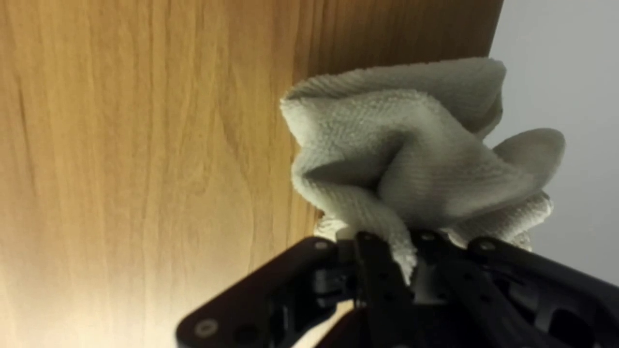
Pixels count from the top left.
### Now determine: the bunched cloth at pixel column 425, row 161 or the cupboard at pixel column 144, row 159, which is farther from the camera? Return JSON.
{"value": "cupboard"}

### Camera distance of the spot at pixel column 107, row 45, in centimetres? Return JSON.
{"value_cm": 15.1}

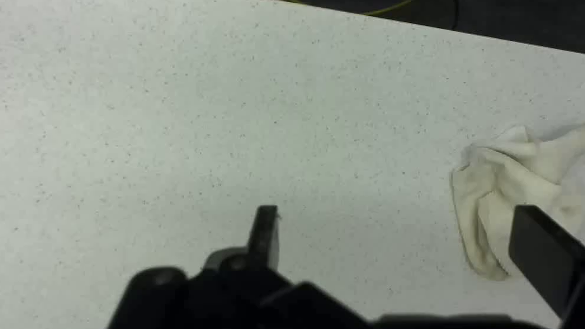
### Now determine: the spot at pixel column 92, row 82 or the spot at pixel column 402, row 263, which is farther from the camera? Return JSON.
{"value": "spot at pixel column 402, row 263"}

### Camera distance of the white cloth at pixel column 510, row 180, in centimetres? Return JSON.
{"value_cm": 43.9}

